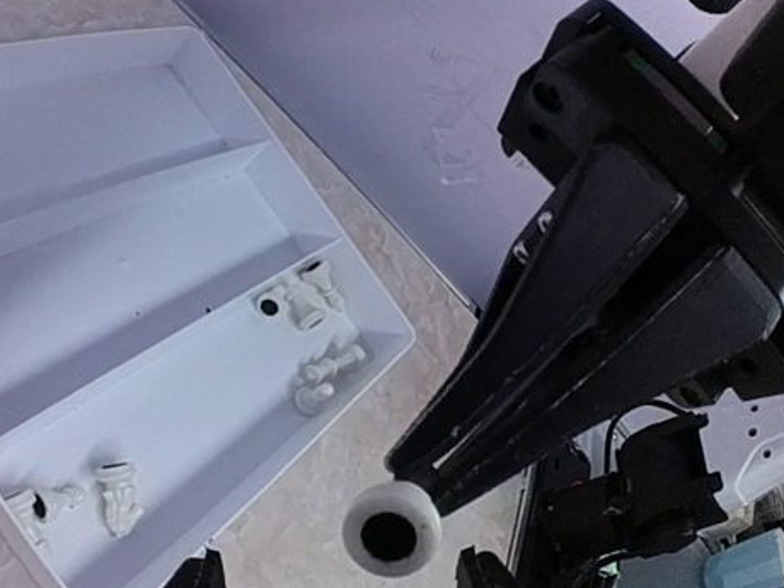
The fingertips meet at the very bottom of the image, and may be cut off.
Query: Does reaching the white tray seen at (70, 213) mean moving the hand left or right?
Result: left
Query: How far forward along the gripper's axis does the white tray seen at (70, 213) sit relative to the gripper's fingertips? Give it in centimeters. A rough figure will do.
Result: 21
